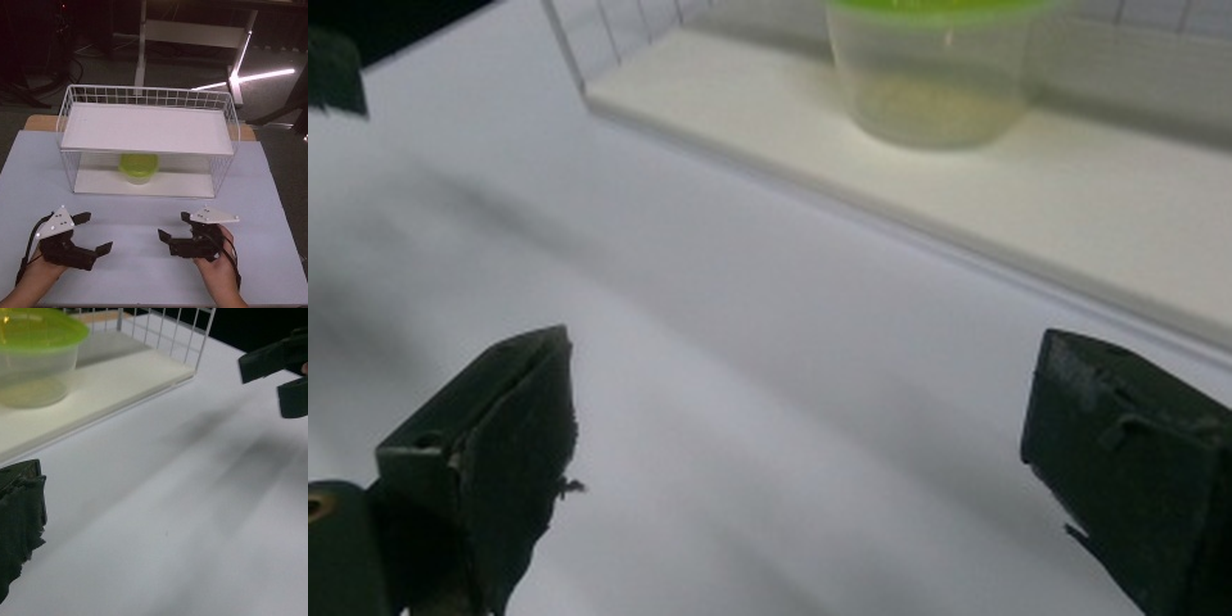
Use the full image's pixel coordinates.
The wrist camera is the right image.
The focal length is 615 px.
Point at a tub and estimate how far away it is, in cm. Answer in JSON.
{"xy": [940, 71], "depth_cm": 21.3}
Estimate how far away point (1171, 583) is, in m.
0.07
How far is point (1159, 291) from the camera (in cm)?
18.3
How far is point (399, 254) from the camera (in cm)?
28.7
